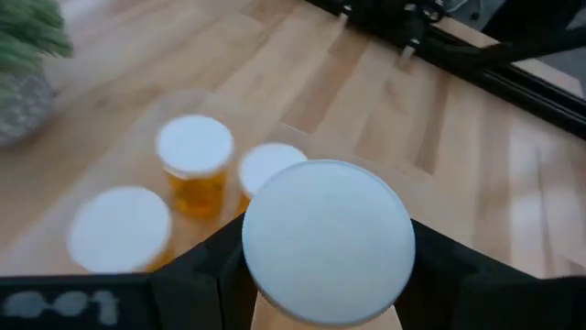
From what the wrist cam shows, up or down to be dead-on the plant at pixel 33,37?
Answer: up
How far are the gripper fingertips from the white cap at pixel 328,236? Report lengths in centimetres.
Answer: 3.2
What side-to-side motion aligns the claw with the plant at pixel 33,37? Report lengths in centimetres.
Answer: left by 16.9
